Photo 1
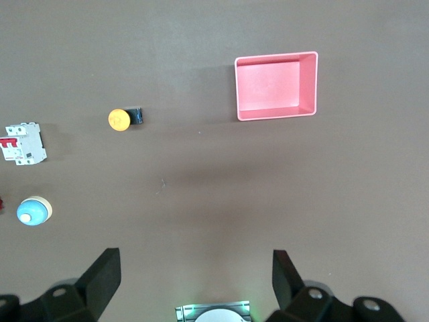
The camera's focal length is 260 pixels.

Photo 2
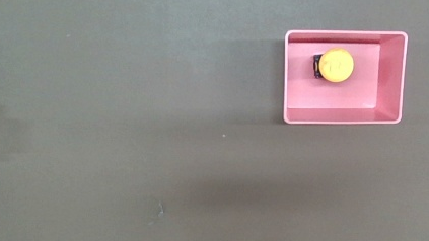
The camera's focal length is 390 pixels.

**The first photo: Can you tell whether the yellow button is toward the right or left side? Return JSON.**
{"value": "left"}

